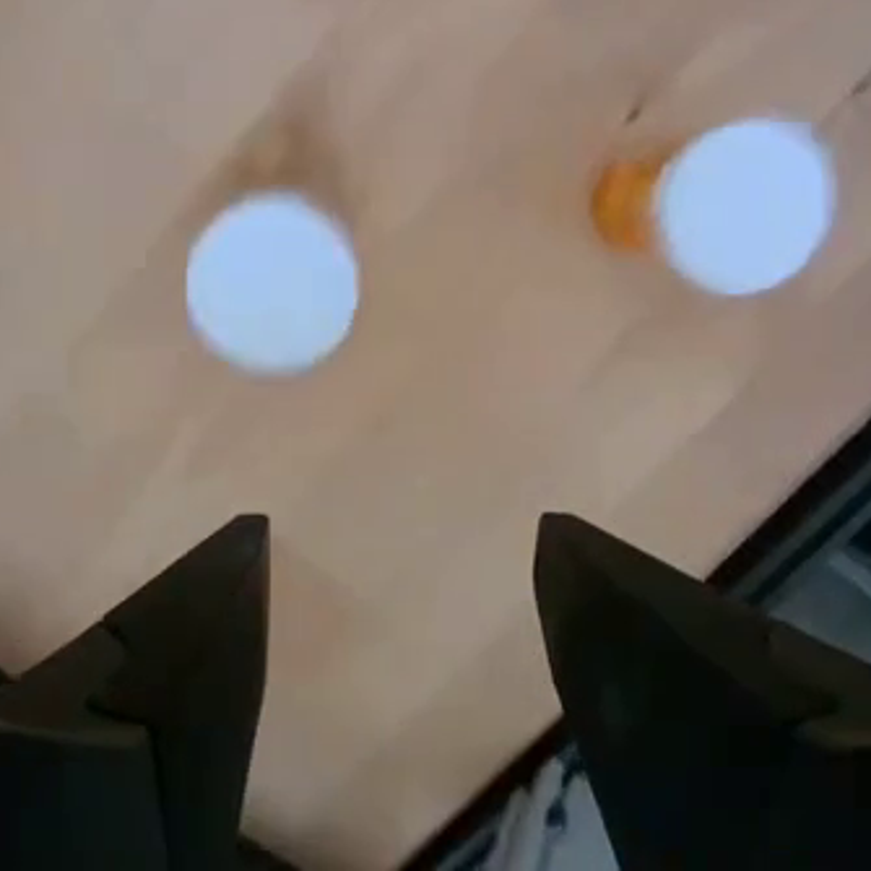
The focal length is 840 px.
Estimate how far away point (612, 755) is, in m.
0.08
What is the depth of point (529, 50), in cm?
26.6
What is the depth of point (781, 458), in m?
0.31
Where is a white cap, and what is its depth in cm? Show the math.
Pixel: (747, 185)
Opposite edges: (660, 219), (832, 194)
Size in pixels = √((832 - 660)² + (219 - 194)²) = 174 px
True size ≈ 4.4 cm
Distance = focal length · true size / size in pixels = 840 · 4.4 / 174 = 21.2 cm
